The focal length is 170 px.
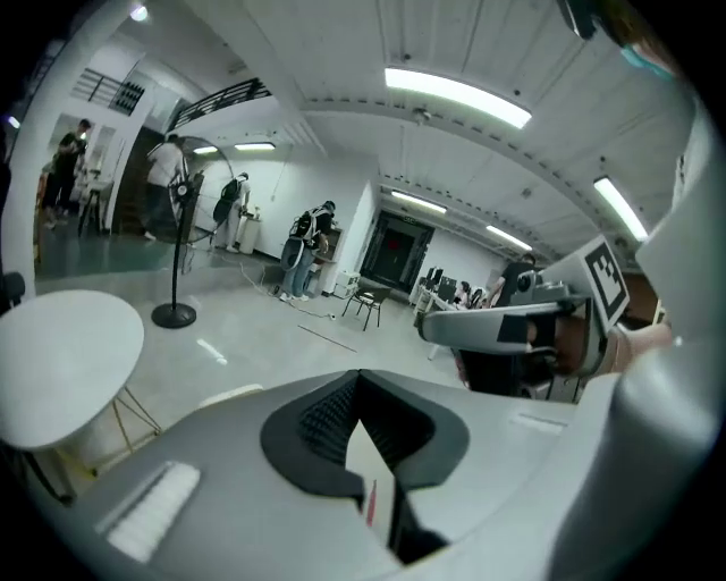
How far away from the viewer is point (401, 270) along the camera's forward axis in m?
4.84

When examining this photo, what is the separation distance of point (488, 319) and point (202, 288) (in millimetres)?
2443

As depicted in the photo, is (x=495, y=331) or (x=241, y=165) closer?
(x=495, y=331)

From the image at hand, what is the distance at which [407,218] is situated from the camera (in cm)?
460.3

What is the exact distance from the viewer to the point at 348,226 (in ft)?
9.78

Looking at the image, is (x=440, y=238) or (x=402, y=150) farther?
(x=440, y=238)

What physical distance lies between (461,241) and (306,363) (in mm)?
5015

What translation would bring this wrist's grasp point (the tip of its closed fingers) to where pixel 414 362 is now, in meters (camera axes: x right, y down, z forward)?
(0.656, 0.856, 1.776)

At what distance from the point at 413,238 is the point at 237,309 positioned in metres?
4.50

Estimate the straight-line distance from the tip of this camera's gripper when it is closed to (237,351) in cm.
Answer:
143.5

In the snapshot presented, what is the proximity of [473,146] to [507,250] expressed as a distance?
4.02 metres

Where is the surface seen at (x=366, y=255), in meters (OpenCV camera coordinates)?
(0.235, -0.888, 4.903)

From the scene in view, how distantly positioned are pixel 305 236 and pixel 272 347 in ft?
4.89

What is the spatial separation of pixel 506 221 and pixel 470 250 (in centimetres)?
145.2

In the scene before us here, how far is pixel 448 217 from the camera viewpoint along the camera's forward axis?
399.0 centimetres

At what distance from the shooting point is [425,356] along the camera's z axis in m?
2.12

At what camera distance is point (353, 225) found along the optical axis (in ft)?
10.12

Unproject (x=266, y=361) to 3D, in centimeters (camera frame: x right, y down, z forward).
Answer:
(-70.0, 56.8, 113.9)

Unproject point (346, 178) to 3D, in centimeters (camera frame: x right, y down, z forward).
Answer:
(-22.9, -202.0, 289.2)

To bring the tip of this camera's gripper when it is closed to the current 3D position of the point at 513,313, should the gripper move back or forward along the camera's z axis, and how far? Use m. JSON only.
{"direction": "back", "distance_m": 0.023}

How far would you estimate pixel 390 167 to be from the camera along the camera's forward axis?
9.769 ft

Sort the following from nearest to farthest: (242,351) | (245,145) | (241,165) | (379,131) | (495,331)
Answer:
(495,331), (242,351), (379,131), (245,145), (241,165)

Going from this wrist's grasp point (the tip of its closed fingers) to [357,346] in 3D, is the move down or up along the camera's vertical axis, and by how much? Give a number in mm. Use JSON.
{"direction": "down", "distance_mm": 627}

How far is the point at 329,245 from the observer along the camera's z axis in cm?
300.9

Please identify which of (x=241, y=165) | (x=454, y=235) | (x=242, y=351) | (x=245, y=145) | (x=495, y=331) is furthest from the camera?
(x=454, y=235)

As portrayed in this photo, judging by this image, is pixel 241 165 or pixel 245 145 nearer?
pixel 245 145

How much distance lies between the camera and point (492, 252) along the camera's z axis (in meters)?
4.32
